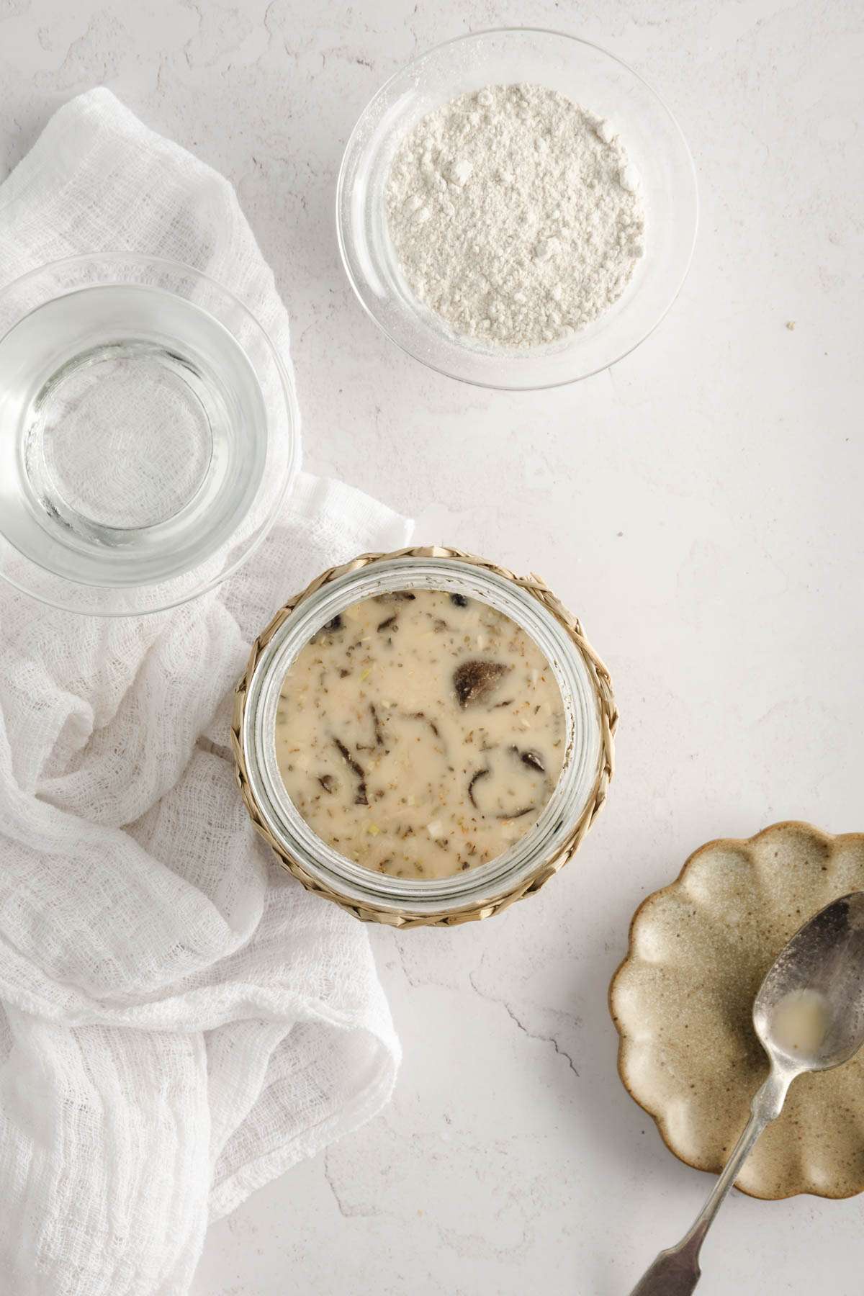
**Question:** Tell me the distance from the viewpoint to the glass bowl of flour near (x=515, y=207). (in millimeters) A rough figure will do. Tell me briefly.
**Answer:** Roughly 563 millimetres from the viewpoint.

**Question:** Grasp planning: width of the glass jar near (x=525, y=850) (millimeters)? A rough figure will do. Tell me briefly.
**Answer:** Maybe 114 millimetres.

**Question:** open gripper how much for the glass bowl of flour near (x=515, y=207) (millimeters)? A rough figure will do. Tell me briefly.
**Answer:** Looks like 120 millimetres.

**Question:** will need to grip the creamy mushroom sauce near (x=421, y=732), how wide is it
(in millimeters) A rough figure will do. Tell me briefly.
**Answer:** Probably around 88 millimetres.

**Question:** How far should the jaws open to grab the white flour near (x=515, y=215) (millimeters)? A rough figure will do. Tell me briefly.
**Answer:** 84 millimetres, roughly.

**Question:** the woven straw coaster near (x=547, y=865) how wide
(in millimeters) A rough figure will do. Tell me briefly.
**Answer:** Something like 115 millimetres.

